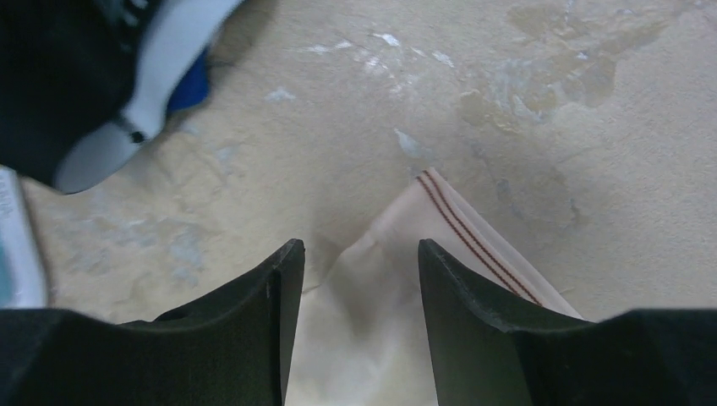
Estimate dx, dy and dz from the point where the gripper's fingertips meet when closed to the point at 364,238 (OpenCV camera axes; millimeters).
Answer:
(1, -2, 14)

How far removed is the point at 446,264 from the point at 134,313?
0.173m

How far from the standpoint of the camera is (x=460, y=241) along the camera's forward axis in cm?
15.6

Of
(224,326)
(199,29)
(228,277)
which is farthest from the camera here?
(228,277)

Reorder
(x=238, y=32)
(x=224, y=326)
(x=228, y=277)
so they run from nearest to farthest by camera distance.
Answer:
(x=224, y=326) < (x=238, y=32) < (x=228, y=277)

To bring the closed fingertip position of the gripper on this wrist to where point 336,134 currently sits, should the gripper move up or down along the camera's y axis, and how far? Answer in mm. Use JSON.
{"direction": "up", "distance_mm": 47}

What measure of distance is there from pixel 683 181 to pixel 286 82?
6.37 inches

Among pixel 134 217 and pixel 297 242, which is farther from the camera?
pixel 134 217

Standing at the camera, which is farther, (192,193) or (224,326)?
(192,193)

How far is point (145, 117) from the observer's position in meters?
0.158

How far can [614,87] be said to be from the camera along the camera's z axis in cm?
13.6

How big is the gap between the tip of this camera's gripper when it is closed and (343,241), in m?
0.018

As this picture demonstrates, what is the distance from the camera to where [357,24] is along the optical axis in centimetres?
14.6

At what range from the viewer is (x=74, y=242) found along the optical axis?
191mm

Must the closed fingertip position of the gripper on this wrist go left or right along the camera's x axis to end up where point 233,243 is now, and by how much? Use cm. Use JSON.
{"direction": "left", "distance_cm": 6.1}

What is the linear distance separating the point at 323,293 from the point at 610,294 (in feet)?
0.405

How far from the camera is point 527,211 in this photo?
0.150 meters

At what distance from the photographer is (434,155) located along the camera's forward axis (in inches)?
5.98

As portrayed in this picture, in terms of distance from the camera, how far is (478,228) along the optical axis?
0.505 ft

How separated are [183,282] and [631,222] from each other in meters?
0.204

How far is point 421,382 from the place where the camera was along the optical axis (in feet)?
0.568

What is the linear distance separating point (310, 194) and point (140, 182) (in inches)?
3.39

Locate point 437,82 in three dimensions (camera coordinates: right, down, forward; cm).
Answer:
(2.9, -5.0, 14.6)

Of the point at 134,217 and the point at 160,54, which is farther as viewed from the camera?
the point at 134,217

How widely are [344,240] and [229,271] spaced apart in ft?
0.199

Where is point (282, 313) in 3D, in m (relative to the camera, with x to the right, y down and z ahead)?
(-0.024, 0.031, 0.108)

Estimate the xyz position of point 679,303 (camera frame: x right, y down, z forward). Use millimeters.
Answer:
(128, 38, 147)
